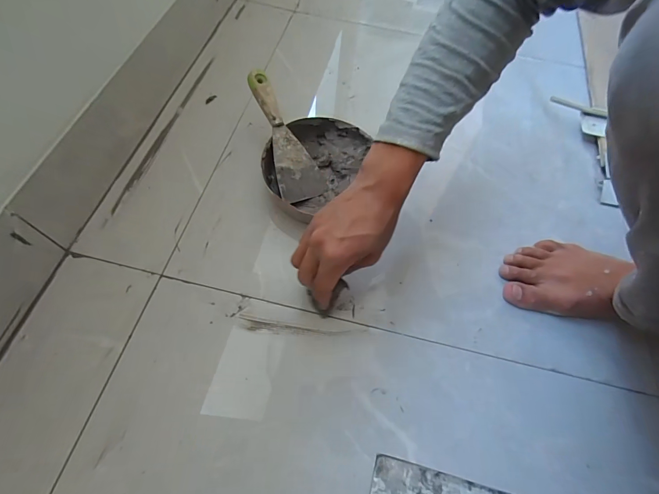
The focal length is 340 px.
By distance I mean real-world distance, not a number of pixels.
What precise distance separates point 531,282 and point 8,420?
0.598 metres

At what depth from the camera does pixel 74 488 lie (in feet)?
1.042

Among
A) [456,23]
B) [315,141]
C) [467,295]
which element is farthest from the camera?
[315,141]

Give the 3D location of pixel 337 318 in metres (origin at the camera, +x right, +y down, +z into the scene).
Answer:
(0.009, 0.086, 0.407)

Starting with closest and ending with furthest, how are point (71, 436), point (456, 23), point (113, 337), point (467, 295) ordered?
point (456, 23)
point (71, 436)
point (113, 337)
point (467, 295)

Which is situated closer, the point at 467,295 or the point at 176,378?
the point at 176,378

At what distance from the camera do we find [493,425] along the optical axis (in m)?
0.365

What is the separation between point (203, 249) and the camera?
442 millimetres

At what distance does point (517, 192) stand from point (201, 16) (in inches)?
23.99

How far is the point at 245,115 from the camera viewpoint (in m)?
0.554

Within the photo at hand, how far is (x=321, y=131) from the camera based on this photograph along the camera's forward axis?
52.4 centimetres

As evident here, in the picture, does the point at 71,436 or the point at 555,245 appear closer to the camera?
the point at 71,436

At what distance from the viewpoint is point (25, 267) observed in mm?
369

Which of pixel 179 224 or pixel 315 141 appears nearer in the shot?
pixel 179 224

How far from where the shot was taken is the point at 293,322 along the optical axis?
403 millimetres

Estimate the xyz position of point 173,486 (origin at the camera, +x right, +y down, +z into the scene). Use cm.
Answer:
(-14.9, 22.8, 32.3)

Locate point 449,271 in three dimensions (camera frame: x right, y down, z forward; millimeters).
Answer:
(158, 33, 445)

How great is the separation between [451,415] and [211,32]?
739 mm

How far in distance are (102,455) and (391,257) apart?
37.6 cm

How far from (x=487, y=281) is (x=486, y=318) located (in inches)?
1.95

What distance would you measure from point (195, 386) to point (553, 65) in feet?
2.689

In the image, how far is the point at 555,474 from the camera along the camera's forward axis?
0.348 metres

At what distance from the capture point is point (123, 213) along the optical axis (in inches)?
18.06
